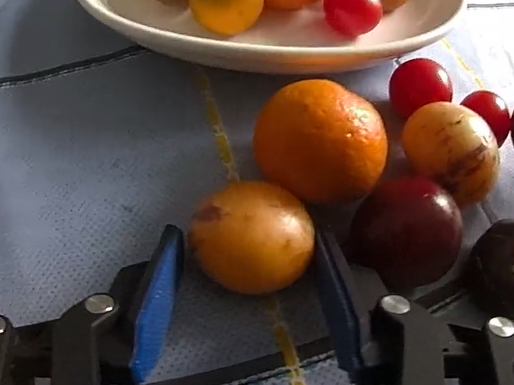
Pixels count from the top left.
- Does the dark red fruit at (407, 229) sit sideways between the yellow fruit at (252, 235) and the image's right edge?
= yes
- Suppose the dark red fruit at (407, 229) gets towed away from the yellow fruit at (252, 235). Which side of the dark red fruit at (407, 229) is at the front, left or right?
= right
